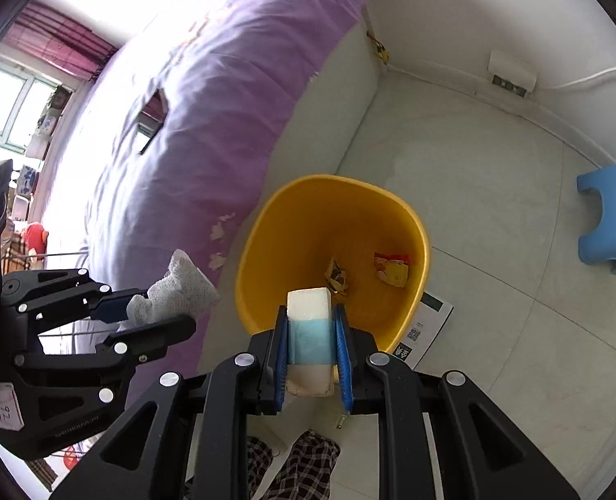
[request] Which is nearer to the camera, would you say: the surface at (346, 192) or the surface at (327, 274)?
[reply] The surface at (346, 192)
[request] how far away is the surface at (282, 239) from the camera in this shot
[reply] ~368 mm
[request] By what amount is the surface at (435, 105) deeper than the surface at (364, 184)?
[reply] ~342 mm
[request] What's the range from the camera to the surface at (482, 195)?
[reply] ~533 mm
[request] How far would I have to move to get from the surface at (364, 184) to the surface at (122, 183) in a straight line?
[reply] ~340 mm
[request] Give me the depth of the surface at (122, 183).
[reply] ~289 mm
